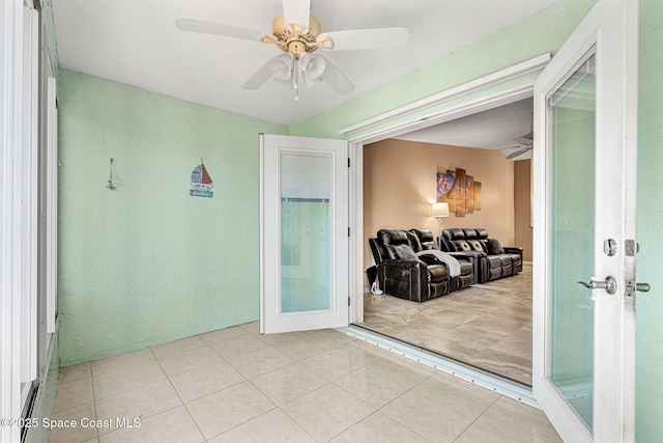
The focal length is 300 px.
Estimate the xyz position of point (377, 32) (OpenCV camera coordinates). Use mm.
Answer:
(239, -976, 1540)

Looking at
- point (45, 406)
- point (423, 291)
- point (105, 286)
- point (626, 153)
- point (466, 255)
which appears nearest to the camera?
point (626, 153)

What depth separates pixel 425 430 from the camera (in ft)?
5.52

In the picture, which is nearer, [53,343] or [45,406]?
[45,406]

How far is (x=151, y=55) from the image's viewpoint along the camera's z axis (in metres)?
2.28

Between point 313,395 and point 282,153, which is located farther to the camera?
point 282,153

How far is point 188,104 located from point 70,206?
56.6 inches

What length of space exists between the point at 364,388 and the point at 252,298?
76.2 inches

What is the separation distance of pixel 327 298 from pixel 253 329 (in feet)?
3.04

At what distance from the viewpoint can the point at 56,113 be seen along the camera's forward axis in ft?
6.94

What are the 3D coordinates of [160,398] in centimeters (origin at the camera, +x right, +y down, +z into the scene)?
(-115, 119, 200)

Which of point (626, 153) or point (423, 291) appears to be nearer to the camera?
point (626, 153)

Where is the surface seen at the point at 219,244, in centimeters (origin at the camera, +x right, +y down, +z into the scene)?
(-126, 26, 334)

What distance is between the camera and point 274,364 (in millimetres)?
2488

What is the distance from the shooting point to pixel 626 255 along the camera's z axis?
3.53ft

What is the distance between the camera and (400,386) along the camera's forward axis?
2127 millimetres

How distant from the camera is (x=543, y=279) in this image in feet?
5.70

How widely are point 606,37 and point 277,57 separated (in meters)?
1.52

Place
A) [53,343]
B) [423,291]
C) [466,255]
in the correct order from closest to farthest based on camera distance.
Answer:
[53,343], [423,291], [466,255]

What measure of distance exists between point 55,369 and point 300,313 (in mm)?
1899

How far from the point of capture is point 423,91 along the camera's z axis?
247 centimetres

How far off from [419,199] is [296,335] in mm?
3809

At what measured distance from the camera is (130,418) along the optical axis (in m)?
1.81
